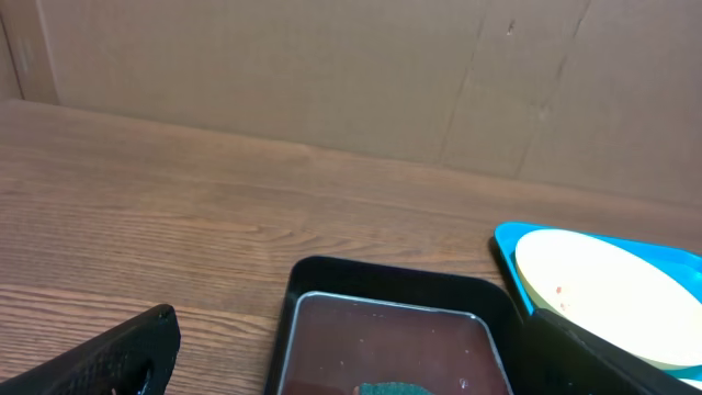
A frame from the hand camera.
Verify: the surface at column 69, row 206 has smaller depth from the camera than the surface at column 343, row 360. Nope.
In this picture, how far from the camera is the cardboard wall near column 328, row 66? Approximately 56.0 cm.
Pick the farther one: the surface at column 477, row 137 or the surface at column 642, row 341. The surface at column 477, row 137.
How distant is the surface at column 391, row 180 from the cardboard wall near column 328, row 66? Approximately 20.5 cm.
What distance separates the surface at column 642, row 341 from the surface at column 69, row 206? Approximately 58.7 cm.
